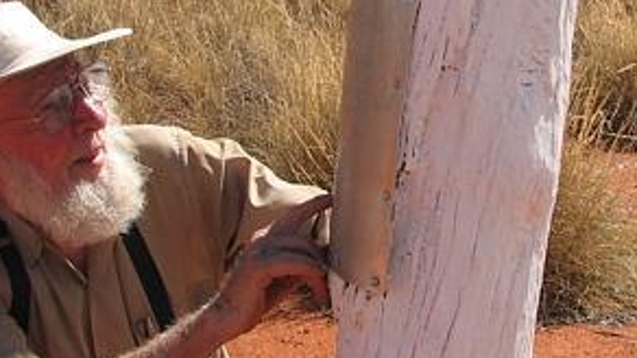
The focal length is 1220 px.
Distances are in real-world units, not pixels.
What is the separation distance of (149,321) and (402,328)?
1.06 meters

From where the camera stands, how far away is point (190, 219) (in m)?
2.45

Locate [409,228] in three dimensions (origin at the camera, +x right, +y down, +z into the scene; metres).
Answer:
(0.10, 0.06, 1.39)

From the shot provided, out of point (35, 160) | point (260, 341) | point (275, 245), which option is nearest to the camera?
point (275, 245)

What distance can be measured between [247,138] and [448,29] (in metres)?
3.94

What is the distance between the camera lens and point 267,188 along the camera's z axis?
240cm

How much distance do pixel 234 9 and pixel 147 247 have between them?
445 cm

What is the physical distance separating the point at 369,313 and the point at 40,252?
40.6 inches

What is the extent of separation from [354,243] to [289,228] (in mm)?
288

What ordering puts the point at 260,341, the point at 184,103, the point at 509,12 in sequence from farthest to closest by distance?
the point at 184,103
the point at 260,341
the point at 509,12

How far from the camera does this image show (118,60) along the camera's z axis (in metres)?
6.19

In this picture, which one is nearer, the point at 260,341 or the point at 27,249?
the point at 27,249

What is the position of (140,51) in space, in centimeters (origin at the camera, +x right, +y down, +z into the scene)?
(-93, -67, 651)

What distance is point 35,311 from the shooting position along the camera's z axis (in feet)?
7.48

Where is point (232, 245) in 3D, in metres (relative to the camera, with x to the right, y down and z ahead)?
(-0.17, 0.13, 2.47)

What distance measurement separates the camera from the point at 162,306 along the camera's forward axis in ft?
7.87

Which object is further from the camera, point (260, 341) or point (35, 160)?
point (260, 341)

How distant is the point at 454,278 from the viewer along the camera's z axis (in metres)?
1.38

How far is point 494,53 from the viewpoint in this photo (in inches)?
52.2

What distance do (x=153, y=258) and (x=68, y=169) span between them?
0.91 ft

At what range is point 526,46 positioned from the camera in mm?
1333

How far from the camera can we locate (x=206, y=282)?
249cm

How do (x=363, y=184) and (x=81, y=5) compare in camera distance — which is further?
(x=81, y=5)
